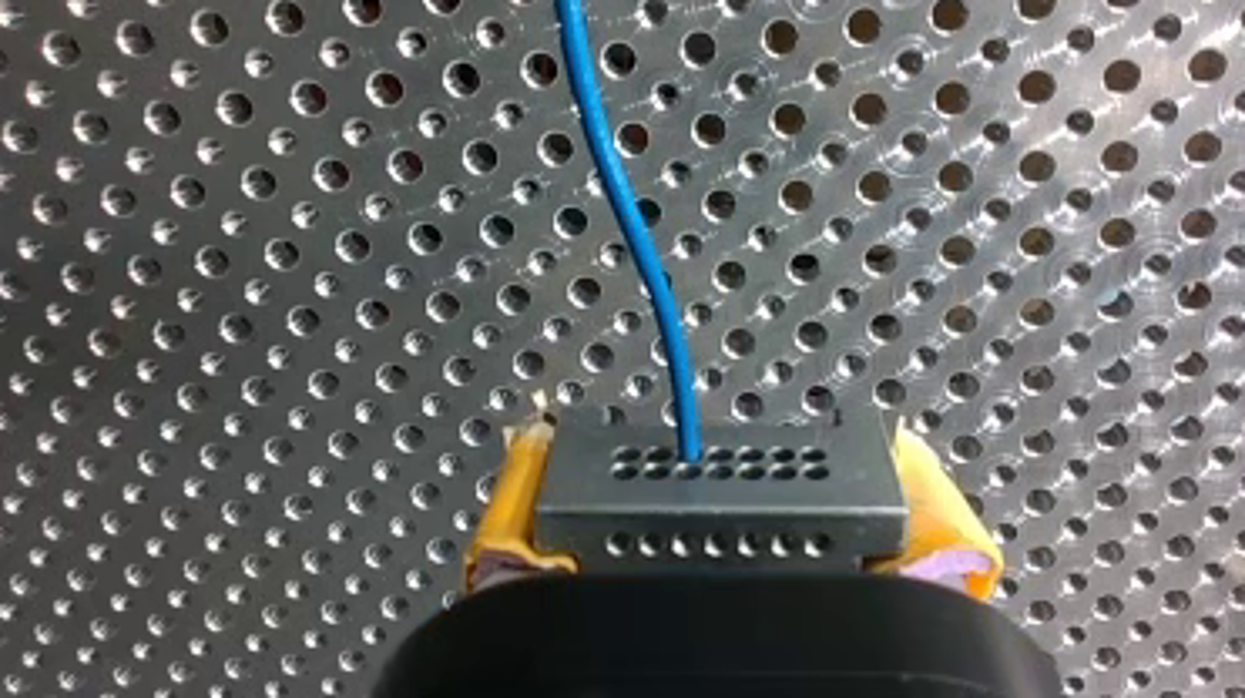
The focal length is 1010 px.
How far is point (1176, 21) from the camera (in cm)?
24.1
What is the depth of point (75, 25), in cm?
25.3
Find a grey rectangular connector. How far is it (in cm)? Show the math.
Pixel: (786, 505)
Opposite edges: (541, 491), (901, 491)
Size in pixels = 901 - 541 = 360 px
Actual size: about 3.9 cm
Depth = focal length * actual size / size in pixels = 1010 * 3.9 / 360 = 10.9 cm
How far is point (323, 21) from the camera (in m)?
0.250
